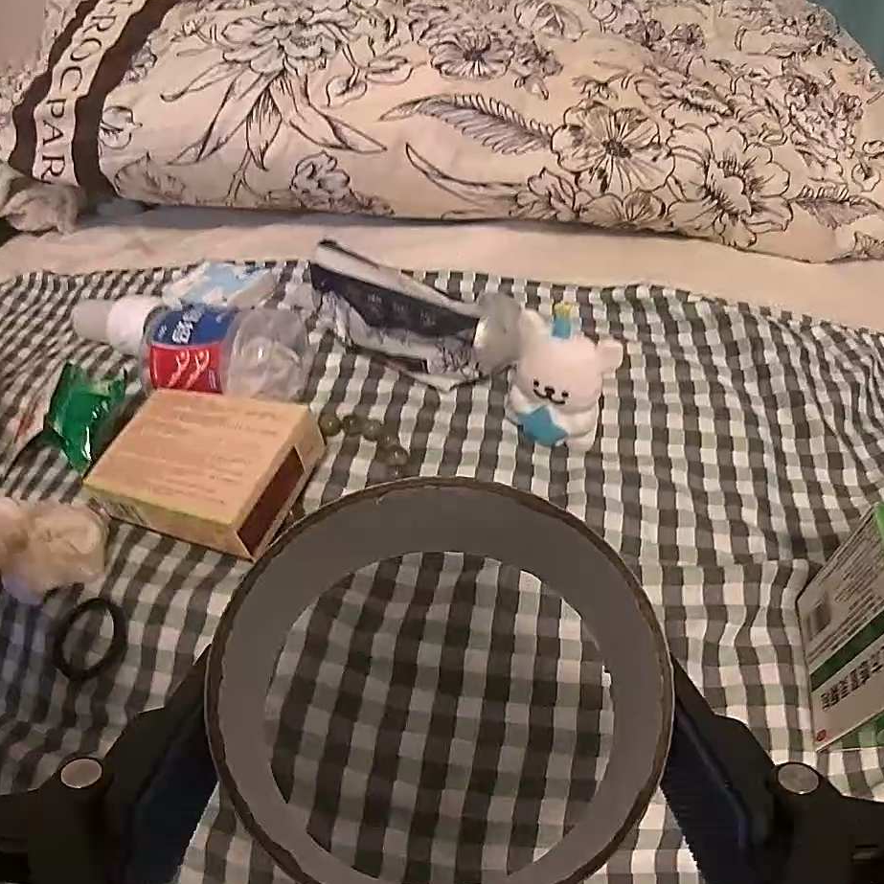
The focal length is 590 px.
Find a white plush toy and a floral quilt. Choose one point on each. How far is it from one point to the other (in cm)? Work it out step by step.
White plush toy: at (561, 365), depth ≈ 27.6 cm
Floral quilt: at (465, 76), depth ≈ 38.7 cm
Gap across the image ≈ 27.7 cm
Depth gap = 38.7 - 27.6 = 11.1 cm
Total distance = √(gap across the image² + depth gap²) = √(27.7² + 11.1²) = 29.8 cm
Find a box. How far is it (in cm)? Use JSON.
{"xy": [204, 469], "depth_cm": 25.4}
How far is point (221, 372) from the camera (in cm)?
29.3
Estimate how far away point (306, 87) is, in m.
0.385
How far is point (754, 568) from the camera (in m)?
0.242
